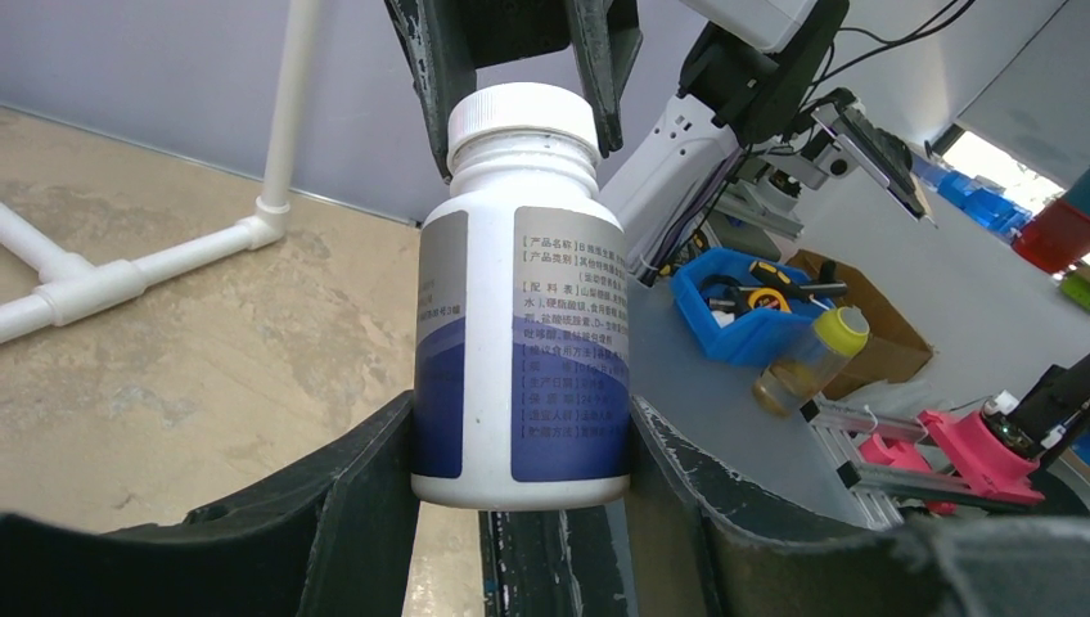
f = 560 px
Prompt: What is the distance between the camera and the container near (819, 354)?
Response: approx. 28.9 in

Prompt: What is the longest dimension of the white bottle?
Response: approx. 3.6 in

Prompt: Now find how far the white bottle near (519, 410) is from the white pipe near (58, 264).
Response: approx. 20.5 in

Prompt: What is the length of the container near (819, 354) at its widest or tallest, whichever is longer?
Response: approx. 7.2 in

Prompt: To grasp the white bottle, what opening width is needed?
Response: approx. 1.8 in

